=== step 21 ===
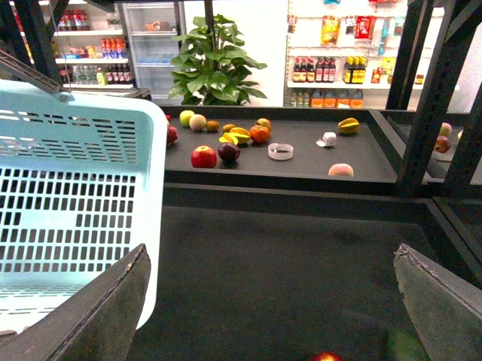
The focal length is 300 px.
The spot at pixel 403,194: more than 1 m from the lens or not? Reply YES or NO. NO.
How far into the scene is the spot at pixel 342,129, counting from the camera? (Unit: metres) Around 1.355 m.
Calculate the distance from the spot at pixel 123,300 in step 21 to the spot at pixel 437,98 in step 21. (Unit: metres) Around 0.801 m.
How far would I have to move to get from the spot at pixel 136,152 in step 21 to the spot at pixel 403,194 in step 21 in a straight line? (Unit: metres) Around 0.705 m.
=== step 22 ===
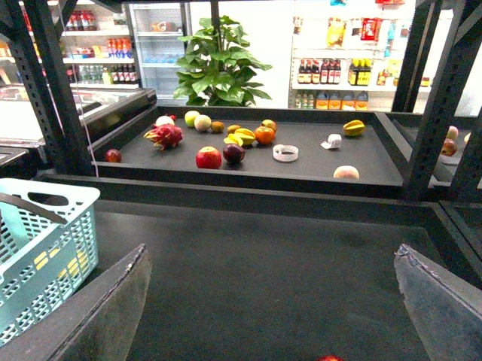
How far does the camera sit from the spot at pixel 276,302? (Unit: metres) Around 0.608 m.
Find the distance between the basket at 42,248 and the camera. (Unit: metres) Around 0.480 m.
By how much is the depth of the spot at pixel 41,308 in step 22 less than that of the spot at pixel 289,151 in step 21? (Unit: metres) 0.684 m.
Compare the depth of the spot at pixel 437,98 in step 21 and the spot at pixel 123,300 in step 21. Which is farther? The spot at pixel 437,98 in step 21.
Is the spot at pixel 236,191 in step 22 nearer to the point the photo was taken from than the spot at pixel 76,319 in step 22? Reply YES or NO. NO.
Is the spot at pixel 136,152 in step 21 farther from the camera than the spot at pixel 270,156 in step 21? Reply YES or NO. NO.
